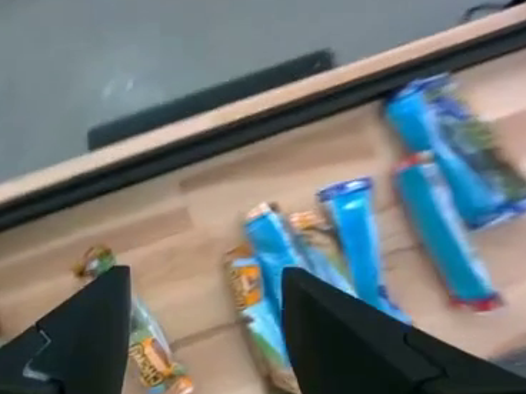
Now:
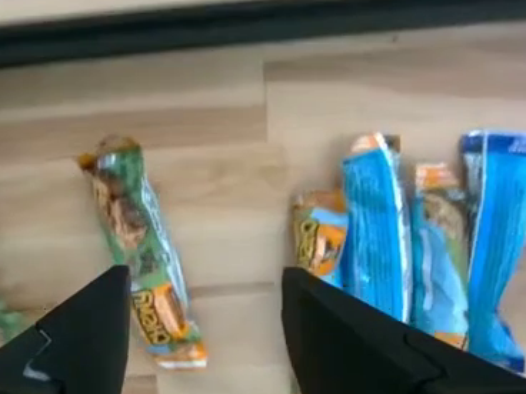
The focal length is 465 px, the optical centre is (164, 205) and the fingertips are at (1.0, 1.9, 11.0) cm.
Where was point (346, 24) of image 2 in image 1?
[221, 147]
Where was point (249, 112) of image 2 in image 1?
[177, 213]
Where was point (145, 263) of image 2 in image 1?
[132, 326]
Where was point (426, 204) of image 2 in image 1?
[306, 237]
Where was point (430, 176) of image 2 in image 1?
[302, 219]
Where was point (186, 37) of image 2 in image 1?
[127, 178]
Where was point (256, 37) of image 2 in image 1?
[171, 167]
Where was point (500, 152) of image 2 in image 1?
[339, 193]
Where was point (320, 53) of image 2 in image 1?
[212, 167]
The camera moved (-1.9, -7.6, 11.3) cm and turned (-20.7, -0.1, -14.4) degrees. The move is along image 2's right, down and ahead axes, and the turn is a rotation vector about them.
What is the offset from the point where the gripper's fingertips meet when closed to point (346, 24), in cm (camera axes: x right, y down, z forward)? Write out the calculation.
Match in image 1: (221, 147)
Lens distortion: small
Corrected for the turn = (221, 147) rotated by (20.7, 0.1, 14.4) degrees = (265, -19)
Disparity in x = 265 - 346 = -81 px
Pixels from centre = 265 - 164 = 101 px
Depth = (focal length * move right - pixels from centre * move ahead) / disparity = (465 * (-1.9) - 101 * 11.3) / (-81) = (-883.5 - 1141.3) / (-81) = -2024.8 / (-81) = 25.0 cm
Right of the camera: about 9.9 cm
Down from the camera: about -9.8 cm
Offset = (right, down, depth) - fingertips = (9.9, -9.8, 25.0) - (1.0, 1.9, 11.0) = (8.9, -11.7, 14.0) cm
Is that point where the fingertips would close? no
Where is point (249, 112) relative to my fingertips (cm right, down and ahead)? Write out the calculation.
Match in image 1: (177, 213)
Lens distortion: small
Corrected for the turn = (177, 213) rotated by (20.7, 0.1, 14.4) degrees = (198, 44)
Disparity in y = 44 - 112 = -68 px
Pixels from centre = 44 - 205 = -161 px
Depth = (focal length * move down - pixels from centre * move ahead) / disparity = (465 * (-7.6) - (-161) * 11.3) / (-68) = (-3534 - (-1819.3)) / (-68) = -1714.7 / (-68) = 25.2 cm
Right of the camera = (x - centre x) * depth / focal length = (249 - 164) * 25.2 / 465 = 4.6 cm
Down from the camera = (y - centre y) * depth / focal length = (112 - 205) * 25.2 / 465 = -5.0 cm
Offset = (right, down, depth) - fingertips = (4.6, -5.0, 25.2) - (1.0, 1.9, 11.0) = (3.6, -6.9, 14.2) cm
Is that point where the fingertips would close? no
